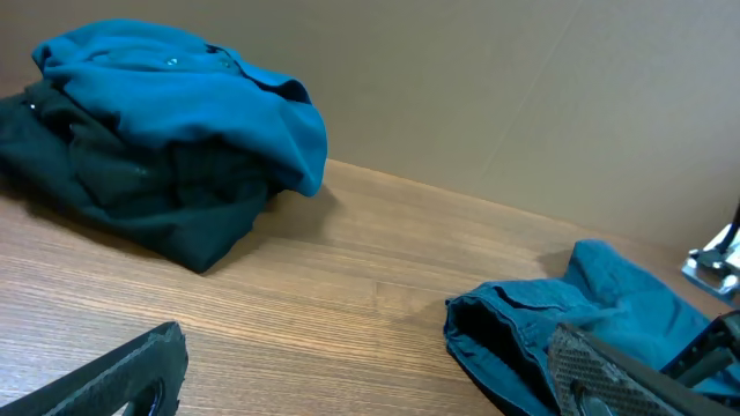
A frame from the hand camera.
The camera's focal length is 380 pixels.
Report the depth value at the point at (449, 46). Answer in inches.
approximately 20.9 in
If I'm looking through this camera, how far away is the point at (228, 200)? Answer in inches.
approximately 13.9 in
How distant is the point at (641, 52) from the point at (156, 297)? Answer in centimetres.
approximately 68.2 cm
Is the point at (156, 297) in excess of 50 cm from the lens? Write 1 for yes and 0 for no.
0
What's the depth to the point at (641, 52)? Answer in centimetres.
approximately 54.0 cm
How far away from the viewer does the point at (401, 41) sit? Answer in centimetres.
approximately 52.4 cm
